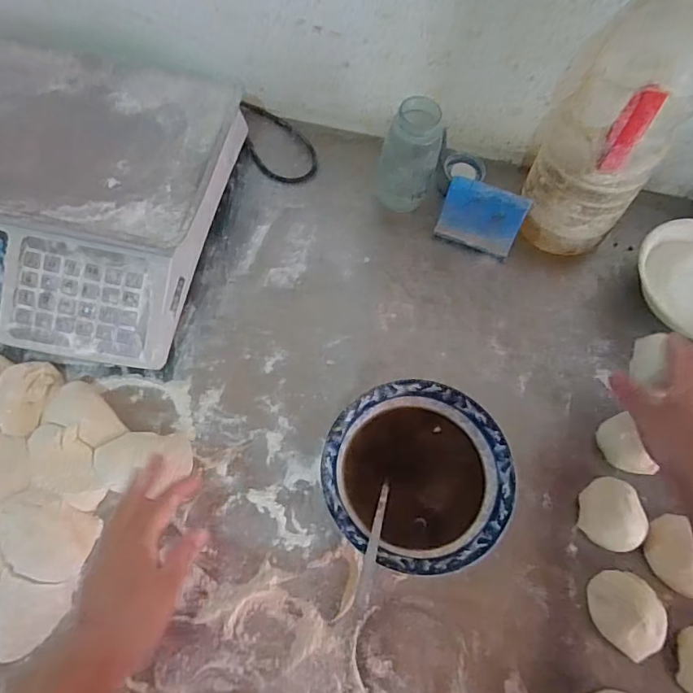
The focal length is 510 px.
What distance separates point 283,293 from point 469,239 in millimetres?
242

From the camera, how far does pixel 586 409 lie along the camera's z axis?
561 millimetres

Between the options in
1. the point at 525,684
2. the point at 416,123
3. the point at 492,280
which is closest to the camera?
the point at 525,684

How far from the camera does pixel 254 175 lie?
0.683 metres

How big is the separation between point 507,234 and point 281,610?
485mm

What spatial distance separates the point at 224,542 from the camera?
1.593 feet

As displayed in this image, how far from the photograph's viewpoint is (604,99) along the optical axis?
1.572 ft

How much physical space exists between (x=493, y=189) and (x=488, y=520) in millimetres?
376

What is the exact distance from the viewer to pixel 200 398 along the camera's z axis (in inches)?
21.61

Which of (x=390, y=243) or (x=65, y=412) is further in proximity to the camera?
(x=390, y=243)

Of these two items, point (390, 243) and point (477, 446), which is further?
point (390, 243)

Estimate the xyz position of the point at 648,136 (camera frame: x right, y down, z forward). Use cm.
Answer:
(29.8, -20.7, 50.1)

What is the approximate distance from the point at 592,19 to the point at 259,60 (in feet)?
1.270

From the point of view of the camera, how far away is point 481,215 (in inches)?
24.45

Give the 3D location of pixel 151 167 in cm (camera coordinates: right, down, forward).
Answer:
(-21.1, -19.4, 55.0)

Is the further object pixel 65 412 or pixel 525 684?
pixel 65 412

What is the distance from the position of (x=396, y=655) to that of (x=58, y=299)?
480mm

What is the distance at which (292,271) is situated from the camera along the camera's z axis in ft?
2.037

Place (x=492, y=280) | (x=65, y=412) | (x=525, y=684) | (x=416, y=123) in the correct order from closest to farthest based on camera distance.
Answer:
(x=525, y=684) → (x=65, y=412) → (x=416, y=123) → (x=492, y=280)

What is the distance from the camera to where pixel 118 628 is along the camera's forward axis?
1.095 ft

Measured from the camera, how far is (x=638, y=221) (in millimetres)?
662

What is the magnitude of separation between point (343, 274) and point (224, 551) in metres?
0.333

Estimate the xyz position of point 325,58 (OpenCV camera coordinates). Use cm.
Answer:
(-2.6, -36.0, 63.5)
